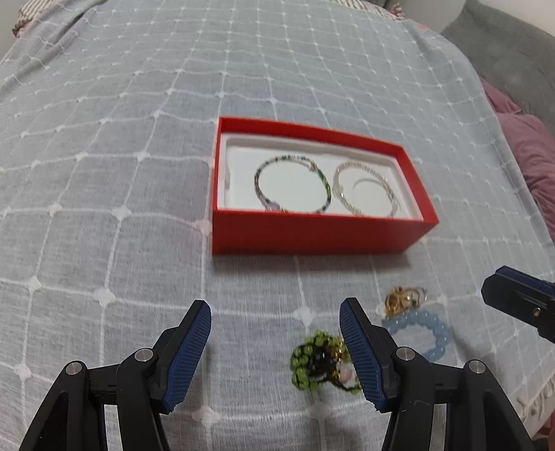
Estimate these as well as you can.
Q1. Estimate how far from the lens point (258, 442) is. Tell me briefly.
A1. The camera is separated from point (258, 442) by 0.118 m.

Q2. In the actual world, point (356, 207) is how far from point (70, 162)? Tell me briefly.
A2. The 3D distance between point (356, 207) and point (70, 162) comes to 0.286 m.

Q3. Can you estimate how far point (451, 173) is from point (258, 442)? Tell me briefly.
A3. As the crow flies, point (258, 442) to point (451, 173) is 0.437 m.

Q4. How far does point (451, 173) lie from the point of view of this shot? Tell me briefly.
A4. Along the camera's viewing axis, point (451, 173) is 0.342 m out.

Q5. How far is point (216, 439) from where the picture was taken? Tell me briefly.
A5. In camera coordinates, point (216, 439) has a depth of 0.114 m.

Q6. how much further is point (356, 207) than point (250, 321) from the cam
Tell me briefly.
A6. Behind point (250, 321), at a greater camera distance, sits point (356, 207), by 0.034 m.

